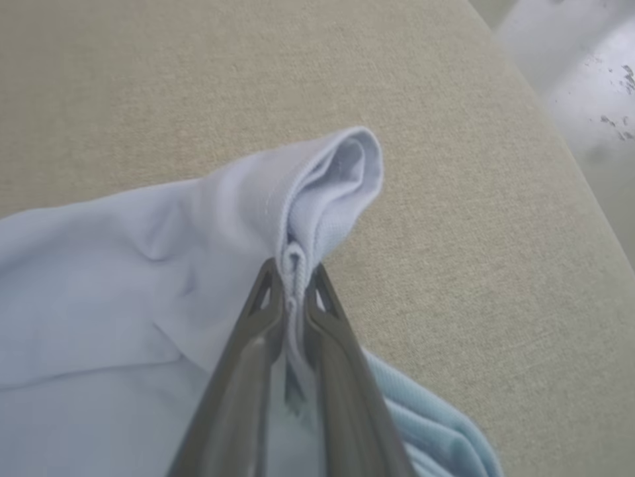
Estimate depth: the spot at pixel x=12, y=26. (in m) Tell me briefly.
0.222 m, roughly.

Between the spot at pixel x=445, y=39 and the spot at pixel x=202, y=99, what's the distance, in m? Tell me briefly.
approx 0.214 m

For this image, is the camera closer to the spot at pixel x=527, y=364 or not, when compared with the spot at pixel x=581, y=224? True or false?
true

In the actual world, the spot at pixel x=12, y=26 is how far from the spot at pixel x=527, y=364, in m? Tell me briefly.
roughly 0.427 m

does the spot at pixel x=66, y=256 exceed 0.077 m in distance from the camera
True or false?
true

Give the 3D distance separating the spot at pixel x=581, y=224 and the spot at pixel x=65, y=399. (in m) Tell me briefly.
0.322 m or so.

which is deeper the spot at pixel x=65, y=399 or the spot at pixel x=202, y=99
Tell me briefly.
Looks like the spot at pixel x=202, y=99.

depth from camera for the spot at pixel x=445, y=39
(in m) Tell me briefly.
About 0.289 m from the camera.

